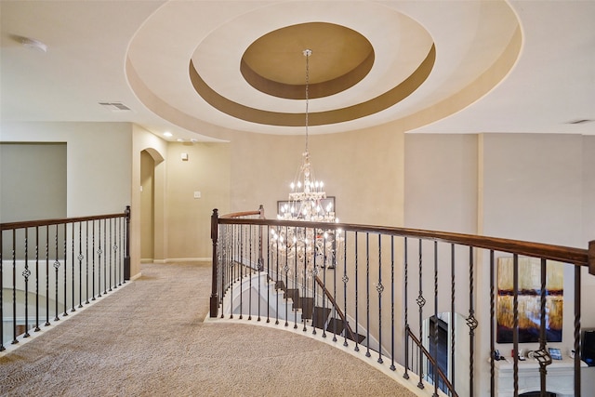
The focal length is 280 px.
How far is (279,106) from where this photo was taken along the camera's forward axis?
209 inches

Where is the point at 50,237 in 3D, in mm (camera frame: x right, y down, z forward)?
(-4273, 676, 4836)

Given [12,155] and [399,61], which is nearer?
[399,61]

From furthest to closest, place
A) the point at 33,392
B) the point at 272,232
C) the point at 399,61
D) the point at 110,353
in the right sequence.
the point at 272,232 > the point at 399,61 > the point at 110,353 > the point at 33,392

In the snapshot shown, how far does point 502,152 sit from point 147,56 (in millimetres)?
5730

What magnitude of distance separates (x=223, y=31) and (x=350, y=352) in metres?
3.34

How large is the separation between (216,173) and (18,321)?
4.52 metres

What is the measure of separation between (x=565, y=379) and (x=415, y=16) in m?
7.12

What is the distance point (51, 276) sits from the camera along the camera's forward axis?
455cm

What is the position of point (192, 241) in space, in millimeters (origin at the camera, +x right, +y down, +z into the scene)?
(-2267, 927, 6055)

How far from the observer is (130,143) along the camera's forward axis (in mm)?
4520

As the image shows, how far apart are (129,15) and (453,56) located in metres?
3.04

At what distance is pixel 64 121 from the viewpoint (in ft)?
14.7

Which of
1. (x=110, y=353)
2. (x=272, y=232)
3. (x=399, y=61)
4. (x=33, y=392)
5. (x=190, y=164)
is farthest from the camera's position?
(x=190, y=164)

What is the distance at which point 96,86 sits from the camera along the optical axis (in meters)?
3.10

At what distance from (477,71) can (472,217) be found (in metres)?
2.89

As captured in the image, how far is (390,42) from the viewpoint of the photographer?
10.4 feet

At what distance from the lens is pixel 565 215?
504 cm

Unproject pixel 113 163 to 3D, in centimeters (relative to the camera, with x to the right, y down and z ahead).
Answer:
(-297, -57, 452)

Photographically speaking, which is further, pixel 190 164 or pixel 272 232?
pixel 190 164

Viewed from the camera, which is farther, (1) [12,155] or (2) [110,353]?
(1) [12,155]

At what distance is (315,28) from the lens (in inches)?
129

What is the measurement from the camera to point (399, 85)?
430 centimetres
